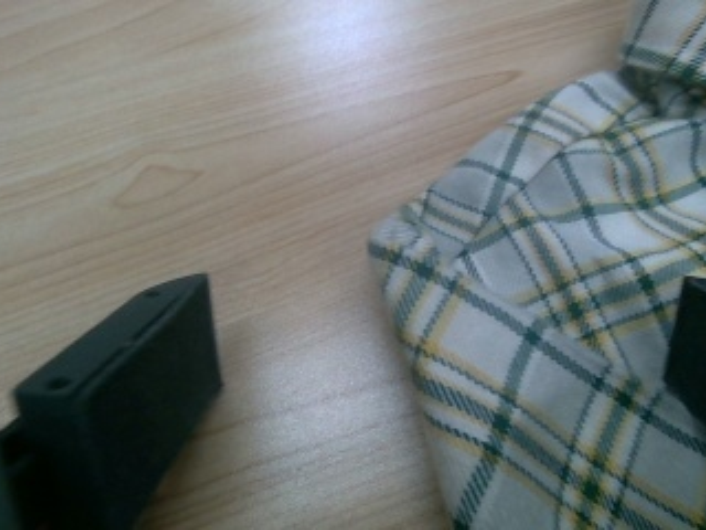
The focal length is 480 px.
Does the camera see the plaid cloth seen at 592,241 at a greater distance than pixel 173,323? yes
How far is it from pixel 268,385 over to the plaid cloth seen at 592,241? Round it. 0.07 m
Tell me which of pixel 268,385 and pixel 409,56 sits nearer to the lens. pixel 268,385
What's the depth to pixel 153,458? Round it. 0.07 m
